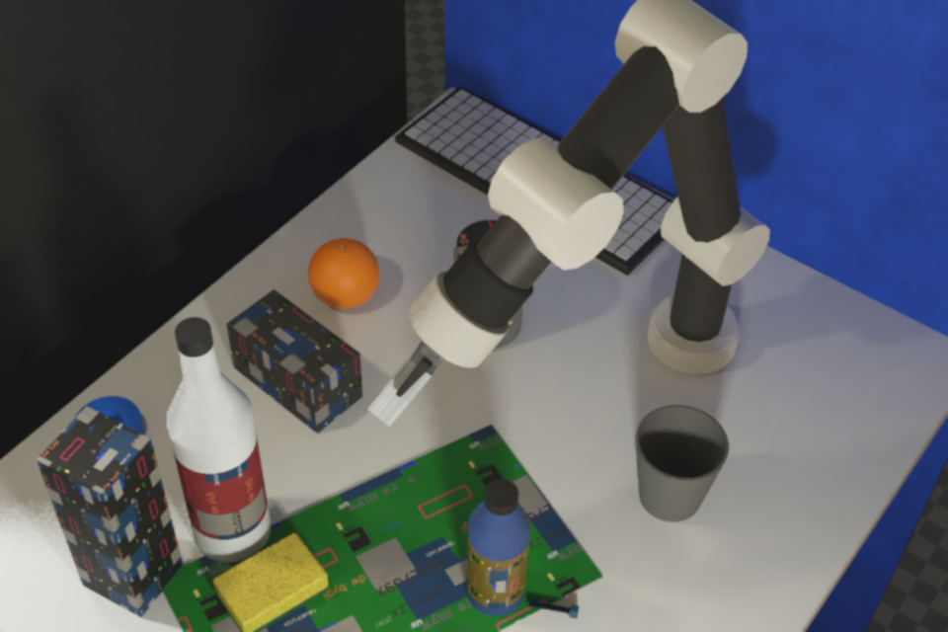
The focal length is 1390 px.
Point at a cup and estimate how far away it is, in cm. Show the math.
Position in the image: (677, 454)
Endpoints: (681, 405), (681, 520)
Size in the image = 520 - 405 = 115 px
True size ≈ 11.5 cm
Depth = focal length * true size / size in the image = 1390 * 11.5 / 115 = 139.0 cm
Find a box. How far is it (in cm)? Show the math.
Position in the image: (112, 510)
Endpoints: (62, 530), (164, 493)
Size in the image = sqrt((164 - 62)^2 + (530 - 493)^2) = 109 px
True size ≈ 9.8 cm
Depth = focal length * true size / size in the image = 1390 * 9.8 / 109 = 125.0 cm
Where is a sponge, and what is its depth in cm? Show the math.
Position in the image: (271, 584)
Endpoints: (227, 610), (314, 558)
Size in the image = sqrt((314 - 227)^2 + (610 - 558)^2) = 101 px
True size ≈ 9.3 cm
Depth = focal length * true size / size in the image = 1390 * 9.3 / 101 = 128.0 cm
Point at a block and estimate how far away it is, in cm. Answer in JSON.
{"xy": [388, 397], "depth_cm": 119.4}
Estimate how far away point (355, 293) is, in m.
1.533
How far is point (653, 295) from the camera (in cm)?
159.9
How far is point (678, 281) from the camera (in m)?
1.472
